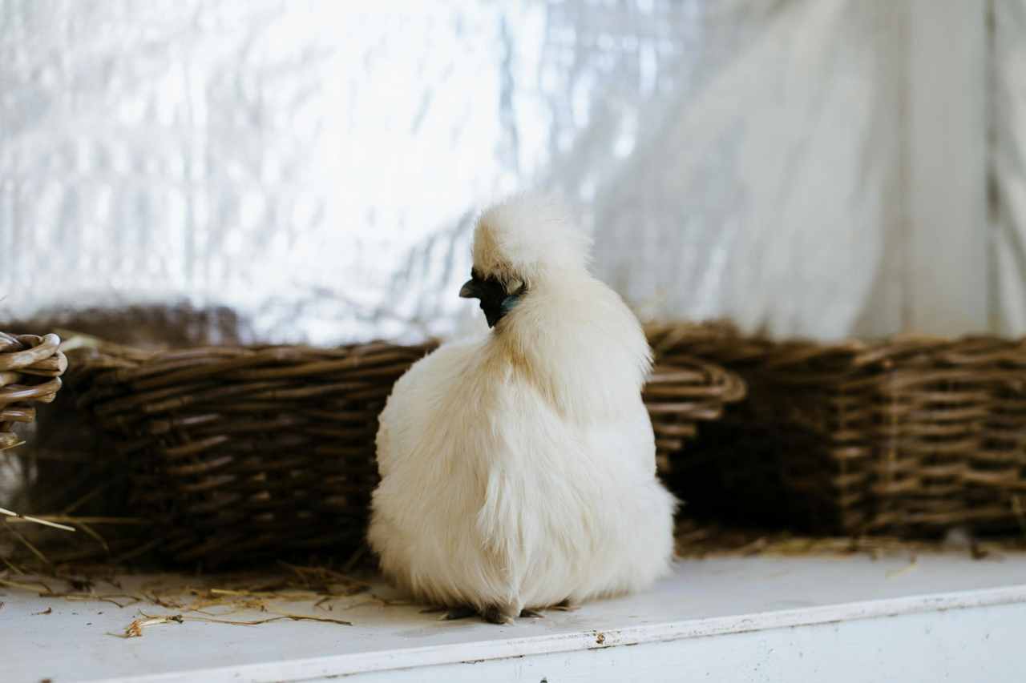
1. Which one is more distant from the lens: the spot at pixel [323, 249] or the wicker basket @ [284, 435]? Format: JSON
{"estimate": "spot at pixel [323, 249]"}
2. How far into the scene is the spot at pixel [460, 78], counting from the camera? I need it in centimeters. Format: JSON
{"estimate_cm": 144}
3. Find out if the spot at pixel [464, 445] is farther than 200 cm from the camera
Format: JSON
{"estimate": false}
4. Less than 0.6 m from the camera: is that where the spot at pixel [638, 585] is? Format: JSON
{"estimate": false}
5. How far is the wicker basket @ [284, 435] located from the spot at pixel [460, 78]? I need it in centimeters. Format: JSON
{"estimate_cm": 51}
